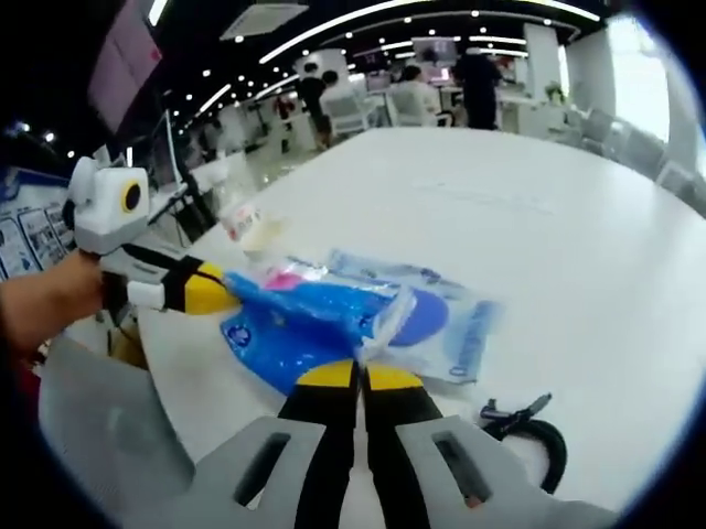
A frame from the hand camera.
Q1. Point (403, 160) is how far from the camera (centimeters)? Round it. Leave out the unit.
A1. 59

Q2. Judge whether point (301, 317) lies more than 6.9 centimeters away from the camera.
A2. Yep.

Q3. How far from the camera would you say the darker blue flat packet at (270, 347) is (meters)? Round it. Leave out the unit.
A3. 0.14

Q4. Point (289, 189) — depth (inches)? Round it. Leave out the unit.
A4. 24

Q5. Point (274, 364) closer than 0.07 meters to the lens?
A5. Nope.

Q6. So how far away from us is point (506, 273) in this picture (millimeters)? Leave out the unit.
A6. 244

